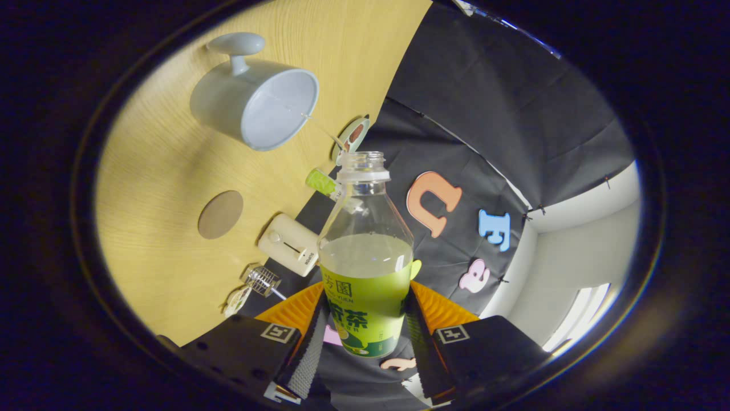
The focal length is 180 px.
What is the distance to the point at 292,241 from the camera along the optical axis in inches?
17.39

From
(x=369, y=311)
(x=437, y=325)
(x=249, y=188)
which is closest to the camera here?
(x=437, y=325)

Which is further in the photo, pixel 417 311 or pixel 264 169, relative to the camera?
pixel 264 169

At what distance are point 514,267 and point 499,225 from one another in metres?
0.540

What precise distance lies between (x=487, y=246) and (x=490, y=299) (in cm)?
54.7

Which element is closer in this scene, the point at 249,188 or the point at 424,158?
the point at 249,188

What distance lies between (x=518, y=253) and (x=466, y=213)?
816 millimetres

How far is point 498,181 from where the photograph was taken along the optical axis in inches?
40.11

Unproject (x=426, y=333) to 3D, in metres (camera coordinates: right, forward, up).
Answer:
(0.030, 0.071, -0.075)

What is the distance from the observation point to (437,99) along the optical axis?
75.8 centimetres

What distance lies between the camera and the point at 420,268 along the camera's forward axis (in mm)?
866

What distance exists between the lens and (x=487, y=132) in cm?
79.7

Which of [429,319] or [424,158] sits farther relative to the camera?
[424,158]

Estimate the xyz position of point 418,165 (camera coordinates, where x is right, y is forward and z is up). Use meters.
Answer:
(0.242, 0.878, 0.252)

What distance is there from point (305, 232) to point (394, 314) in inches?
15.91

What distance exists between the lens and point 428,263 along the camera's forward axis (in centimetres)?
87.4

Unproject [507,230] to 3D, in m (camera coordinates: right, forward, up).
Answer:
(0.994, 1.048, -0.176)

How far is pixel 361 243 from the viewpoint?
9.9 cm

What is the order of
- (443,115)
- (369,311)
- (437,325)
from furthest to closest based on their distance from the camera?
(443,115)
(369,311)
(437,325)

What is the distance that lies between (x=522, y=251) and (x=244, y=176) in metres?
1.844

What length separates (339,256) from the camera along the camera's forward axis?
3.92 inches

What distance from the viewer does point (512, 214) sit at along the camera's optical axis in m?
1.067
